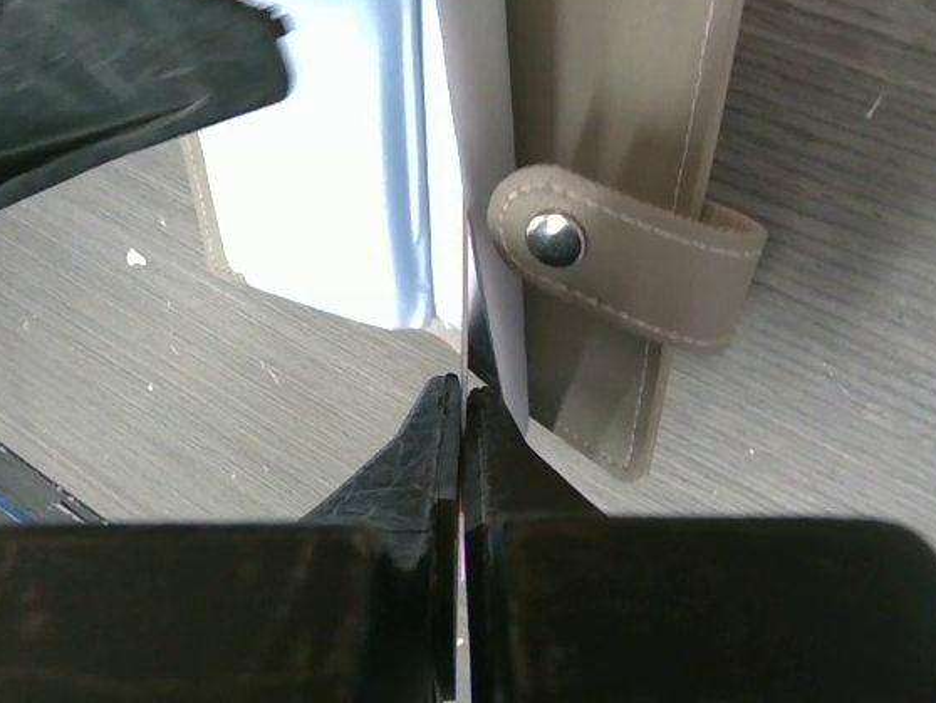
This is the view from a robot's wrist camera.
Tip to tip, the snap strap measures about 44 mm.
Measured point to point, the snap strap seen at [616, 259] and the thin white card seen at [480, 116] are 39 mm apart.
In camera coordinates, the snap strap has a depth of 118 mm.
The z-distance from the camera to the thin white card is 134 mm.
